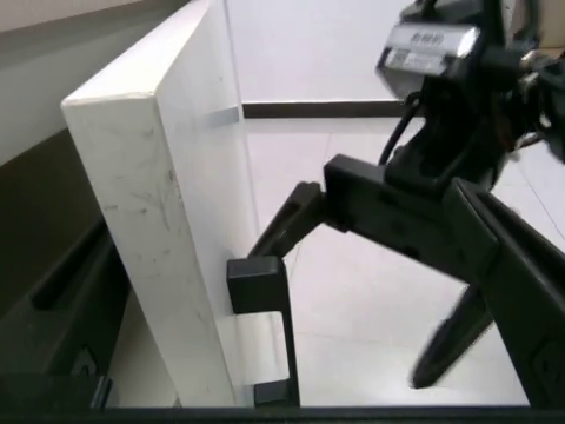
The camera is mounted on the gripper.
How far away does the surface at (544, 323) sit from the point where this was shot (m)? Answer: 0.081m
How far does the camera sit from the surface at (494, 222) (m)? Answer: 0.103m
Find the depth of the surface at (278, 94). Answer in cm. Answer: 151.8cm
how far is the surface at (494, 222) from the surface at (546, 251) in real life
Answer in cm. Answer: 1.5cm
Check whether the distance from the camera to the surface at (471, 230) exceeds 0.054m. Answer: Yes
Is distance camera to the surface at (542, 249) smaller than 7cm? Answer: No
